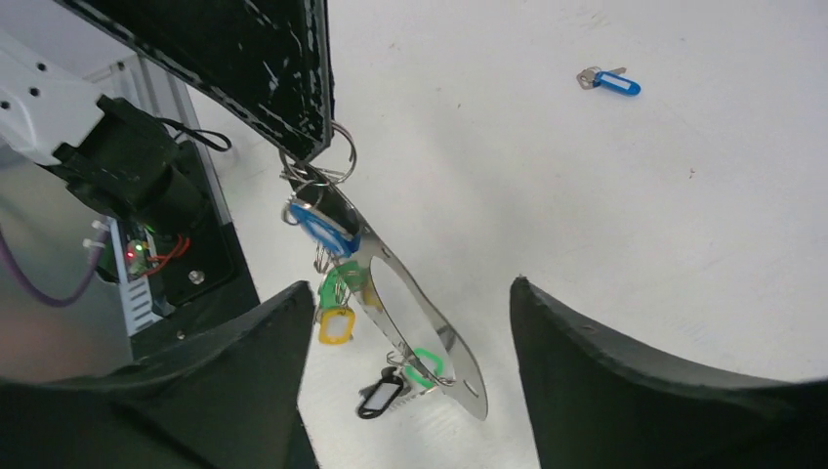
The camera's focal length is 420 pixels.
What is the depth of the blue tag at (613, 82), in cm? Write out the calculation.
Real size ≈ 4.6 cm
Edges: (596, 77), (640, 90)
Size in the image = √((640 − 596)² + (90 − 77)²) = 46 px
Distance = focal length × real size ÷ size in the image = 420 × 4.6 ÷ 46 = 42.0 cm
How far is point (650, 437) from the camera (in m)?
0.061
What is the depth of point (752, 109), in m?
0.410
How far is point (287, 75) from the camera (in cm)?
10.2
